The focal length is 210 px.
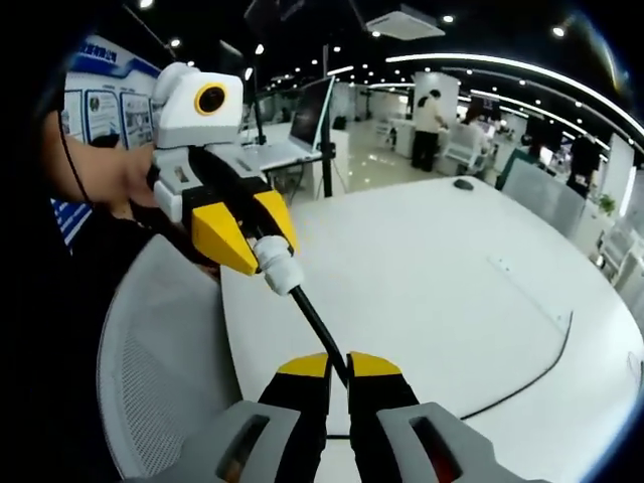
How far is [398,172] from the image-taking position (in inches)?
125.04

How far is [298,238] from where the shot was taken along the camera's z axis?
1.639 ft

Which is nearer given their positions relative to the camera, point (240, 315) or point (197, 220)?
point (197, 220)

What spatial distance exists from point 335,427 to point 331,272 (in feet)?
0.91

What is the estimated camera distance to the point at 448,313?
1.059 feet

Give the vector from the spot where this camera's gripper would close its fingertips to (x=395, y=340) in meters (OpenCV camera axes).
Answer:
(0.093, 0.074, 0.167)

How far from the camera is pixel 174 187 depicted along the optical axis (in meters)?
0.10

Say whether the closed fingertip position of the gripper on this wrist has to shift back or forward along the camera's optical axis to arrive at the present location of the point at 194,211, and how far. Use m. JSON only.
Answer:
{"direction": "back", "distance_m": 0.027}

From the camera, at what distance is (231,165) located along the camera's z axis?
0.474ft

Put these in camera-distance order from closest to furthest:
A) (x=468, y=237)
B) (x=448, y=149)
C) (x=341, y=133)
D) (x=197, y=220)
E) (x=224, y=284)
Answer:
(x=197, y=220), (x=224, y=284), (x=468, y=237), (x=341, y=133), (x=448, y=149)

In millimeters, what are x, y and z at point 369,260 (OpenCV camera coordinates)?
(79, 19, 436)

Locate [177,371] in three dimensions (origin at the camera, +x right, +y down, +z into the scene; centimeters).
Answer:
(-20.5, 16.1, 19.3)

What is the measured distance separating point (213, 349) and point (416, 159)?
12.692ft

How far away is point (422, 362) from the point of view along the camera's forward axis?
0.26m

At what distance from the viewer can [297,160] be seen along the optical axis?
548 mm

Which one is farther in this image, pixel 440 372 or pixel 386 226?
pixel 386 226

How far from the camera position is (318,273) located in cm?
41.1

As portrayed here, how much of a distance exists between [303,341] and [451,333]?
238mm

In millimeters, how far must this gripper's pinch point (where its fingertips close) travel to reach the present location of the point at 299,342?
193

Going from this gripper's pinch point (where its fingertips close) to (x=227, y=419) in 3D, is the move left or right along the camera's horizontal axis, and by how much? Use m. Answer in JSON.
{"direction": "left", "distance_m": 0.036}

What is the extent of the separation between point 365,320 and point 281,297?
0.15m

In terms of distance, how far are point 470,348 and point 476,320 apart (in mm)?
62

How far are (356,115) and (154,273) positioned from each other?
18.893 feet

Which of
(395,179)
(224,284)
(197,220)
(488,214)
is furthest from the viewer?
(395,179)

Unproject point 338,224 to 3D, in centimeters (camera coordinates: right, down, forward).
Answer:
(1.7, -6.6, 54.1)

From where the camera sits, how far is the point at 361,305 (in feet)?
1.15

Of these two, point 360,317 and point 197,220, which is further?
point 360,317
